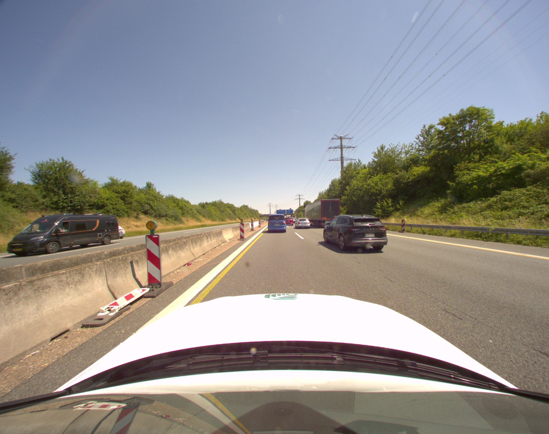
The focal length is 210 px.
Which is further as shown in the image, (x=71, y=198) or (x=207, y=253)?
(x=71, y=198)

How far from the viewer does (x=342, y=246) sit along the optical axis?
9102 mm

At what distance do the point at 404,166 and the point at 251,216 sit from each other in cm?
2714

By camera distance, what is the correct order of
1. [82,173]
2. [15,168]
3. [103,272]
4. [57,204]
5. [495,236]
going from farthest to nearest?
[82,173] > [57,204] > [15,168] > [495,236] > [103,272]

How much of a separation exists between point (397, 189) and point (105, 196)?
4688 cm

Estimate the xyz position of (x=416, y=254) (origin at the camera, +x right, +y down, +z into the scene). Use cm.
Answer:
(529, 147, 788)

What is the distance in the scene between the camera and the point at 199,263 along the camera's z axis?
699 centimetres

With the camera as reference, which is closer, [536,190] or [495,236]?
[495,236]

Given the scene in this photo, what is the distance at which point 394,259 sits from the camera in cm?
697

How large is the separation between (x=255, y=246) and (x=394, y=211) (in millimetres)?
25590

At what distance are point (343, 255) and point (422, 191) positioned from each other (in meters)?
26.8

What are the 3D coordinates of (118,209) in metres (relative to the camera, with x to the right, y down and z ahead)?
(-28.04, -1.01, 36.08)

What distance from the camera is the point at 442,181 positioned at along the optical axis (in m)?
27.0

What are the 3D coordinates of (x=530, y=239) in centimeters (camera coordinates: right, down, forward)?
(1263, 117, 1027)

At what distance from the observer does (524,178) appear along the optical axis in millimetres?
15814

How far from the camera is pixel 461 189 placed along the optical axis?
63.7 ft

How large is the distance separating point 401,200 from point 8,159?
47.3 metres

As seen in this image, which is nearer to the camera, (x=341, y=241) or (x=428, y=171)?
(x=341, y=241)

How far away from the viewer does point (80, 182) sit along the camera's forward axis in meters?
30.1

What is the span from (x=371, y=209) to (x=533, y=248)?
24642mm

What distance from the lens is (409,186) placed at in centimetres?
2967

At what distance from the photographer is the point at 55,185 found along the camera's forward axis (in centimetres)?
2676

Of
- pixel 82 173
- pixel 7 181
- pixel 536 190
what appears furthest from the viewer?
pixel 82 173
